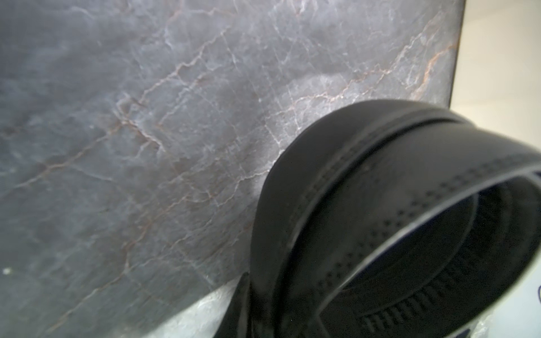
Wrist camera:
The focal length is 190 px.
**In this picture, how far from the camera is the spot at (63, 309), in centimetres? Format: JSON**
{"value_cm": 6.9}

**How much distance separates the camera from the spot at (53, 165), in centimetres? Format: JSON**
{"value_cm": 6.3}

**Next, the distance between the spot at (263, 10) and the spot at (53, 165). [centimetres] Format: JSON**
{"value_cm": 10.2}

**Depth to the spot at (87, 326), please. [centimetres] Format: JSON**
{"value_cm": 7.3}

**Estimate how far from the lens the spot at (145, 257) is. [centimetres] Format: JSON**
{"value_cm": 8.0}

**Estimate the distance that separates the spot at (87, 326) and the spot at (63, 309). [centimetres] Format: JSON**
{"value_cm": 1.1}

